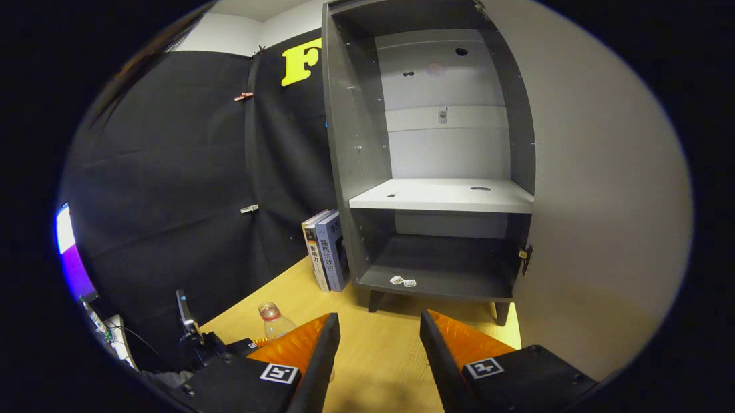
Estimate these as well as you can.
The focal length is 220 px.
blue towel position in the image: no blue towel visible
closer to camera (point (372, 336) vs point (286, 281)): point (372, 336)
the cabinet at (440, 193) camera depth: 384 mm
pixel of the wooden counter: (380, 374)
